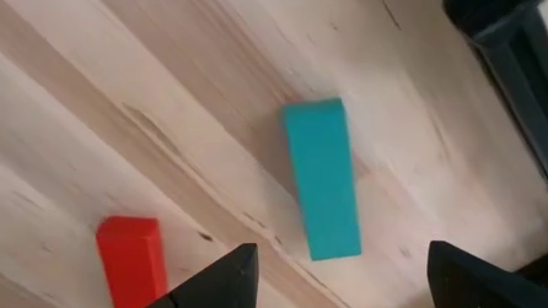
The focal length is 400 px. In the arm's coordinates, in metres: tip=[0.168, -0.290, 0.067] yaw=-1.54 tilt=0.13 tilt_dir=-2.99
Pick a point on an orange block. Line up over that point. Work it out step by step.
Orange block: at (128, 236)
Spot straight below the gripper: (333, 166)
Offset right in the picture ≈ -0.091 m
Offset up in the picture ≈ -0.034 m
Picture right, in the arm's axes = (cos(yaw), sin(yaw)) = (cos(-1.54), sin(-1.54)) = (0.031, -1.000)
Picture up, in the arm's axes = (-sin(yaw), cos(yaw)) = (1.000, 0.031)
Move = offset right × picture right + offset up × picture up = -0.091 × (0.031, -1.000) + (-0.034) × (1.000, 0.031) = (-0.037, 0.090) m
Goal = tip + move = (0.168, -0.290) + (-0.037, 0.090) = (0.131, -0.200) m
Distance to move = √((-0.037)² + 0.090²) = 0.097 m
Already lined up (within 0.02 m)? 0.097 ≥ 0.02, so no
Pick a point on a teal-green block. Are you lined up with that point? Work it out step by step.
Teal-green block: at (317, 129)
Spot straight below the gripper: (333, 166)
Offset right in the picture ≈ -0.007 m
Offset up in the picture ≈ 0.016 m
Picture right, in the arm's axes = (cos(yaw), sin(yaw)) = (cos(-1.54), sin(-1.54)) = (0.031, -1.000)
Picture up, in the arm's axes = (-sin(yaw), cos(yaw)) = (1.000, 0.031)
Move = offset right × picture right + offset up × picture up = -0.007 × (0.031, -1.000) + 0.016 × (1.000, 0.031) = (0.016, 0.007) m
Goal = tip + move = (0.168, -0.290) + (0.016, 0.007) = (0.184, -0.283) m
Distance to move = √(0.016² + 0.007²) = 0.017 m
Lined up (within 0.02 m)? 0.017 < 0.02, so yes
